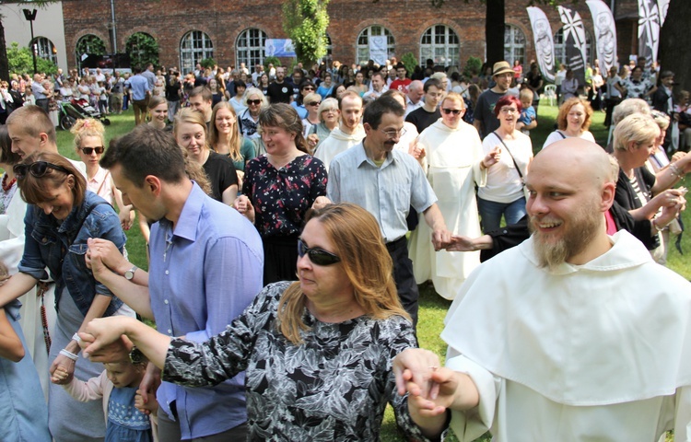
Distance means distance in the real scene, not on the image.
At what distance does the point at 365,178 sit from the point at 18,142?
2429 millimetres

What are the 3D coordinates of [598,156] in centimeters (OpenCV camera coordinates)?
(84, -21, 228)

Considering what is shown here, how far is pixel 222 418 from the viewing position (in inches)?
112

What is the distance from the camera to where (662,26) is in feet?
54.2

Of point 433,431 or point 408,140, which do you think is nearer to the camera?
point 433,431

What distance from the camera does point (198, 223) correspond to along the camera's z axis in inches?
110

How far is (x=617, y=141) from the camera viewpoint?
4.30 metres

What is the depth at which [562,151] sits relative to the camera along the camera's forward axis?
228 cm

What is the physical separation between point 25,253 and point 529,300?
9.08 feet

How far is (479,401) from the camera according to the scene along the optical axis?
2.24m

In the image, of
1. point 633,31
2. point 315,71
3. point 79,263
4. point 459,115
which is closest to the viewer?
point 79,263

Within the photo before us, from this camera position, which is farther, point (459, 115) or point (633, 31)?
point (633, 31)

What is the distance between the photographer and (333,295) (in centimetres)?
239

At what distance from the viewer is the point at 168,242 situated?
2.86 metres

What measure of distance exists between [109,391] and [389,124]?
2.53 meters

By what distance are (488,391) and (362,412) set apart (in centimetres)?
42

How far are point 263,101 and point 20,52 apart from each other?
1375 inches

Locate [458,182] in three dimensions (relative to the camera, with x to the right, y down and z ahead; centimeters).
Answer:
(115, -39, 703)

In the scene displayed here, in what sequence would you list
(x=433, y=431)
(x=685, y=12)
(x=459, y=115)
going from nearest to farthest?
(x=433, y=431) → (x=459, y=115) → (x=685, y=12)

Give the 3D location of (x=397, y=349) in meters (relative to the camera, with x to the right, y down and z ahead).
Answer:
(0.17, 0.43, 2.29)

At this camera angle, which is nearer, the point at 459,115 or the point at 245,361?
the point at 245,361

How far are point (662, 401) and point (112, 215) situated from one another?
9.07 feet

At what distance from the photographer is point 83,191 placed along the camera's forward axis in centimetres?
363
